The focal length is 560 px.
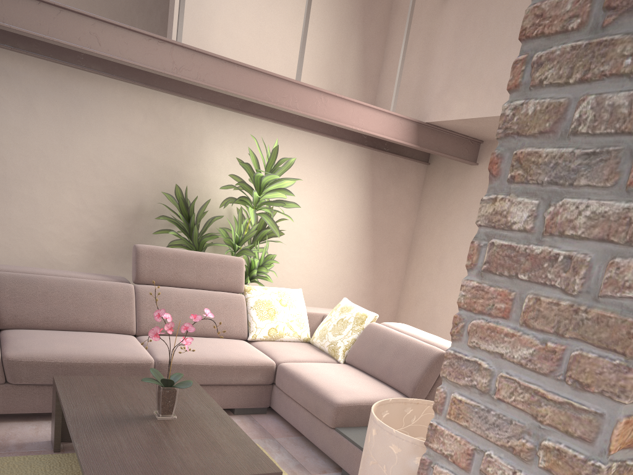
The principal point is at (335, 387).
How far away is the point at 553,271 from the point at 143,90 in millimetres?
4281

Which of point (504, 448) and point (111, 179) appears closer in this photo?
point (504, 448)

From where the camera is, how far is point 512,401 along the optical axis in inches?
39.5

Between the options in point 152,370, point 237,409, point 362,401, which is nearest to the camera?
point 152,370

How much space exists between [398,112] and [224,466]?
4100mm

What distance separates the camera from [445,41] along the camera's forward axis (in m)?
4.49

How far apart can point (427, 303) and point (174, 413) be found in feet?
12.1

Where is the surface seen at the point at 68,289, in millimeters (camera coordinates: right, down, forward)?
(-1656, -608, 3474)

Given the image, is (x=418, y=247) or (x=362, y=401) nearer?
(x=362, y=401)

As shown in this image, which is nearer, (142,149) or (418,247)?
(142,149)

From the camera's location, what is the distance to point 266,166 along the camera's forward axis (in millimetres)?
4230

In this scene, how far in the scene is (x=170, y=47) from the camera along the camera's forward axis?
3611 millimetres

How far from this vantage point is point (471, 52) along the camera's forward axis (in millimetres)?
4251

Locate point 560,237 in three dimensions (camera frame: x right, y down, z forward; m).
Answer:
(0.37, -0.25, 0.93)

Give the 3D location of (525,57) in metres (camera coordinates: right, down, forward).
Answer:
(0.33, -0.58, 0.98)

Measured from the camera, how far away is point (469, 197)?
17.1ft

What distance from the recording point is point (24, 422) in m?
3.03

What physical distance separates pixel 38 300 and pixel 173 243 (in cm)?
141

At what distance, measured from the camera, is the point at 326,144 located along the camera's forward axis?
16.7 feet

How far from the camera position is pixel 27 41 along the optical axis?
378cm

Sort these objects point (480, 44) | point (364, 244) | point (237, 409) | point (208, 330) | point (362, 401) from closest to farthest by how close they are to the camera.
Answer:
1. point (362, 401)
2. point (237, 409)
3. point (208, 330)
4. point (480, 44)
5. point (364, 244)

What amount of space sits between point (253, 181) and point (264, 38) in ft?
4.61

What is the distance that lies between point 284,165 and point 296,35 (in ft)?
4.36
